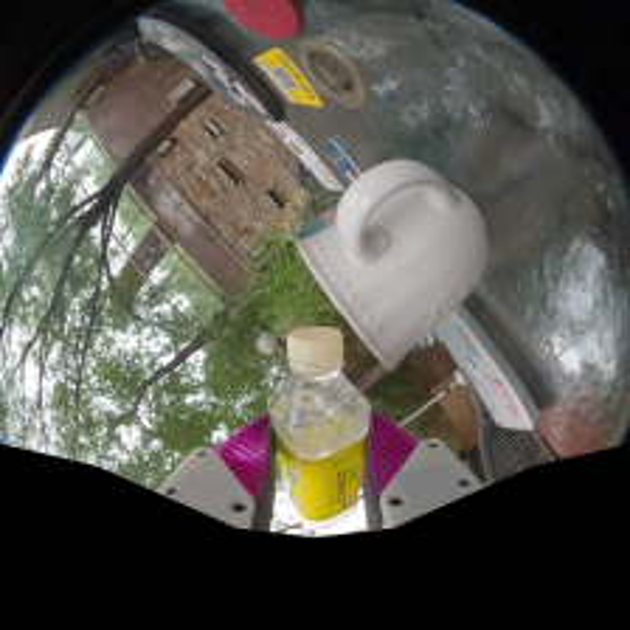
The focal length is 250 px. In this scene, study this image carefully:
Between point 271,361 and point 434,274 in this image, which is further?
point 271,361

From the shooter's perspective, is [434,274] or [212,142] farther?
[212,142]

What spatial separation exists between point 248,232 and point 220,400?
92.94 inches

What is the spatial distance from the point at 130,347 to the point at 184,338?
0.99 metres

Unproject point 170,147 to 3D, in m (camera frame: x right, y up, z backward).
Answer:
(-2.091, 2.371, -2.384)

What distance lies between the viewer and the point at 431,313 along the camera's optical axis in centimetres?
12.2

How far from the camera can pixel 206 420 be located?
3.05m

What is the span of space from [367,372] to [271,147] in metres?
3.06

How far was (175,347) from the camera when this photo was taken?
10.507 ft

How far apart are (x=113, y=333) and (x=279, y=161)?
3618mm

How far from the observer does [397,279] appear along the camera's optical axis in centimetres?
11.7

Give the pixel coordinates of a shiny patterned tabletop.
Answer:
(549, 170)

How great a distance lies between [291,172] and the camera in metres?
2.75

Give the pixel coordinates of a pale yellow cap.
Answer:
(316, 350)

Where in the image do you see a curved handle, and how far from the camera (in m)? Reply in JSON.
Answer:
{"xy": [355, 203], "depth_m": 0.106}

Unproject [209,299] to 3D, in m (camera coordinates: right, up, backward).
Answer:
(-1.535, 0.202, -3.295)

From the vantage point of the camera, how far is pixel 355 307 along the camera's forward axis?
0.388 ft

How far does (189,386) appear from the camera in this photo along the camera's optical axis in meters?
3.06

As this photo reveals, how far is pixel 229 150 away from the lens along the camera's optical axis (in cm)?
255.0
